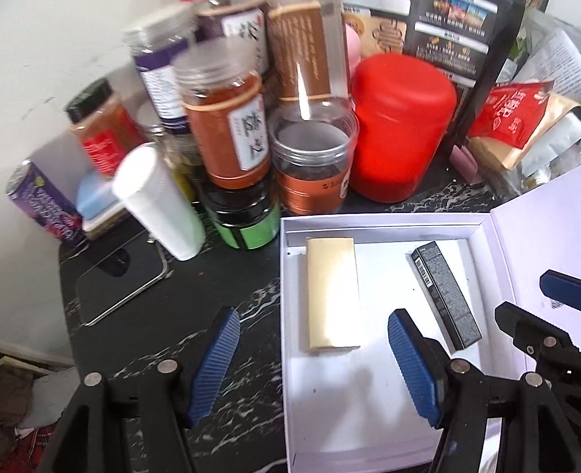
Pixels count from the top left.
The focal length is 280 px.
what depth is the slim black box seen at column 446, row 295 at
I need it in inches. approx. 9.2 inches
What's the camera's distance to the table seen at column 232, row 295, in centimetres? approx. 27.3 centimetres
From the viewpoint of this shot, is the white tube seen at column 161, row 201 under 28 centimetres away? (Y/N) Y
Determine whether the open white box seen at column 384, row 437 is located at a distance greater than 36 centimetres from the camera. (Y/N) N
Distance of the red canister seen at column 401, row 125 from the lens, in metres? approx. 0.207 metres
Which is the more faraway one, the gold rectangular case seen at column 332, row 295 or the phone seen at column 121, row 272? the phone
